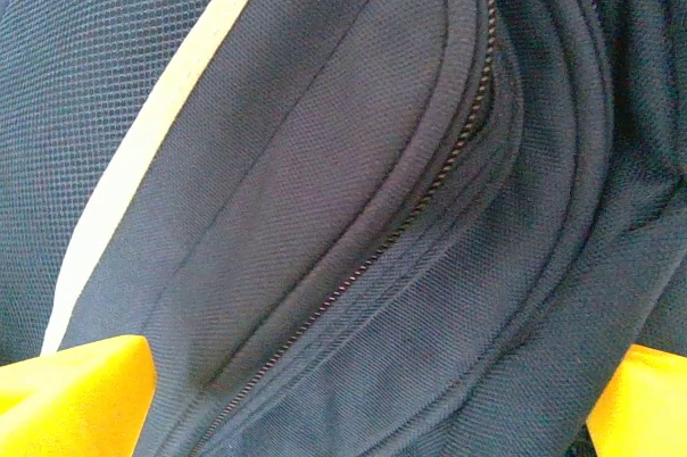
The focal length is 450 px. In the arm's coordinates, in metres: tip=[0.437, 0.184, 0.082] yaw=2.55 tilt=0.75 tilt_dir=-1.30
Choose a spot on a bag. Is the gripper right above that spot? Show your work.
Bag: pixel (386, 164)
Spot straight below the gripper: (436, 320)
Offset right in the picture ≈ 0.011 m (measured in the arm's xy plane; from this camera angle, the point appears left of the landing spot)
Offset up in the picture ≈ 0.040 m
Picture right, in the arm's axes = (cos(yaw), sin(yaw)) = (cos(2.55), sin(2.55)) = (-0.830, 0.558)
Picture up, in the arm's axes = (-sin(yaw), cos(yaw)) = (-0.558, -0.830)
Move = offset right × picture right + offset up × picture up = 0.011 × (-0.830, 0.558) + 0.040 × (-0.558, -0.830) = (-0.031, -0.027) m
Goal = tip + move = (0.437, 0.184) + (-0.031, -0.027) = (0.406, 0.157) m
Distance to move = √((-0.031)² + (-0.027)²) = 0.041 m
Lined up (within 0.02 m)? 0.041 ≥ 0.02, so no
